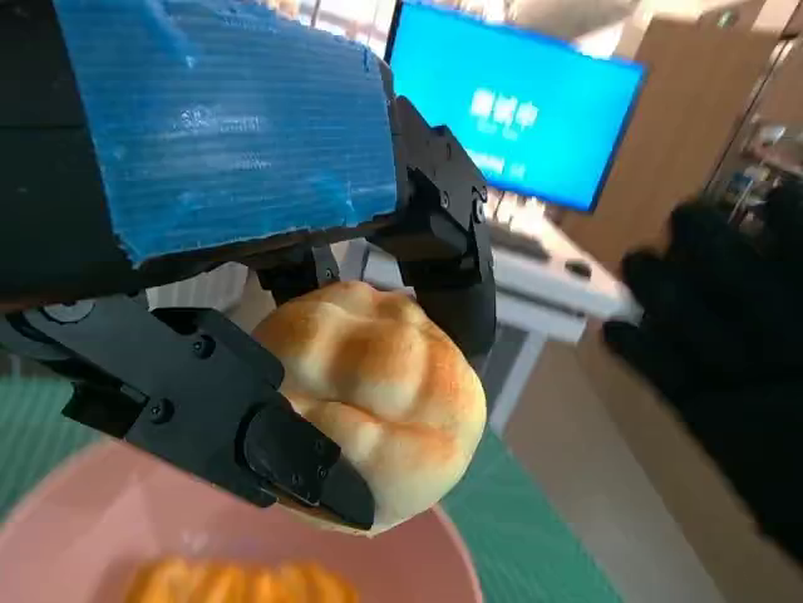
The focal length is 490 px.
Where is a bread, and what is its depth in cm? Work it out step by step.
Position in the image: (171, 581)
Edge pixels: (134, 580), (344, 580)
Apparent span = 344 - 134 = 210 px
Physical span ≈ 9.7 cm
Depth = focal length * physical span / apparent span = 490 * 9.7 / 210 = 22.6 cm
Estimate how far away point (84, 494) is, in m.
0.215
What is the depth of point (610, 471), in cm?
195.7
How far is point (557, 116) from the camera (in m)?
1.109
